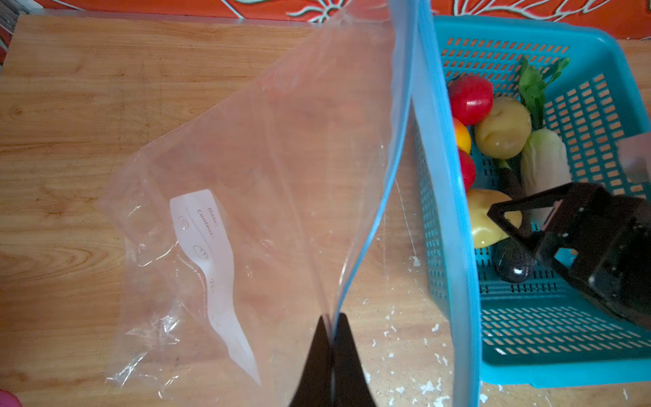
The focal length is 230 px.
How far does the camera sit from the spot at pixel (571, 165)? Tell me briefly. Roughly 315 millimetres.
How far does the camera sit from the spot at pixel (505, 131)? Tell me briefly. Roughly 306 millimetres.
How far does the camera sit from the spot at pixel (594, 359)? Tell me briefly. Roughly 196 millimetres.
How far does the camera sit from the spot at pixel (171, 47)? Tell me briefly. Roughly 351 millimetres.
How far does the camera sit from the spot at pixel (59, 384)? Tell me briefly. Roughly 243 millimetres.
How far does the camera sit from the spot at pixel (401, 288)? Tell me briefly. Roughly 297 millimetres.
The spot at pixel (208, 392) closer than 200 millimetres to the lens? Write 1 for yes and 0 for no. 0
